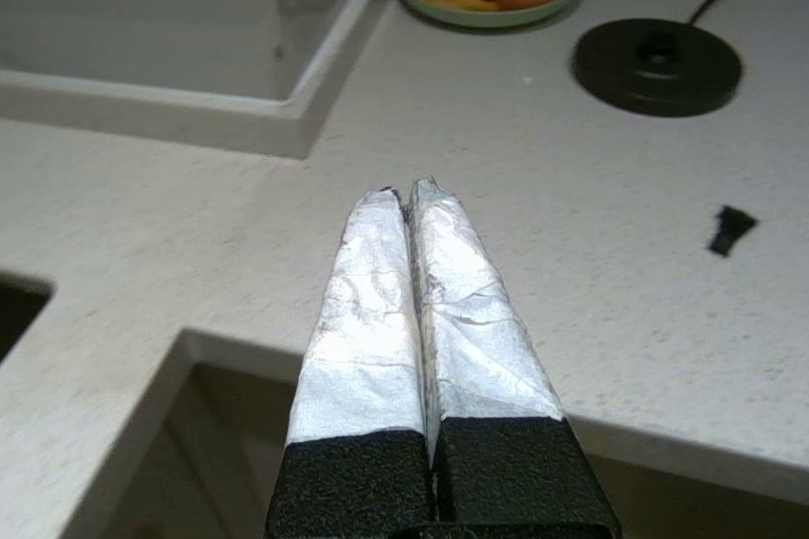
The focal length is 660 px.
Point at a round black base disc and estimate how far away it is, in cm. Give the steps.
Location: (655, 65)
Edges: (574, 53), (738, 81)
Apparent size = sqrt((738 - 574)^2 + (81 - 53)^2) = 166 px
Real size ≈ 13.2 cm
Distance from the camera = focal length * real size / apparent size = 660 * 13.2 / 166 = 52.5 cm
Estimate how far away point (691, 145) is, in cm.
49.7
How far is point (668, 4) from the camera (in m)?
0.641
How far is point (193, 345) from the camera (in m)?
0.420
